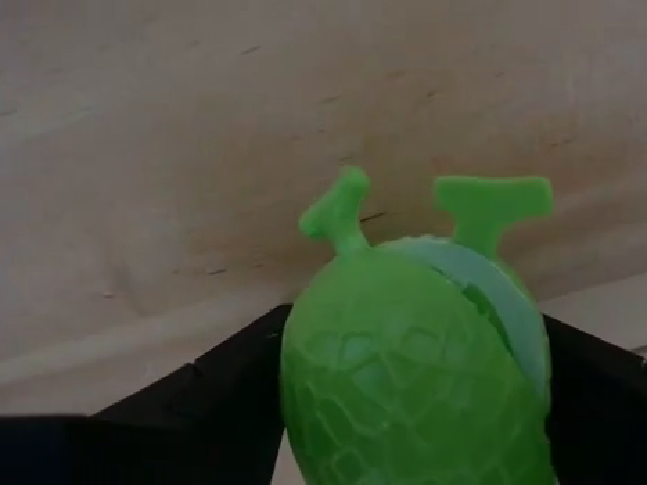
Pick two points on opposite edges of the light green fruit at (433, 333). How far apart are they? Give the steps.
Actual size ≈ 4.8 cm
Opposite edges: (283, 333), (546, 333)
Size in the image = 546 - 283 = 263 px
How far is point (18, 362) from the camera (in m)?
0.120
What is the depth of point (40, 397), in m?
0.124
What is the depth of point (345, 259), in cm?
8.4
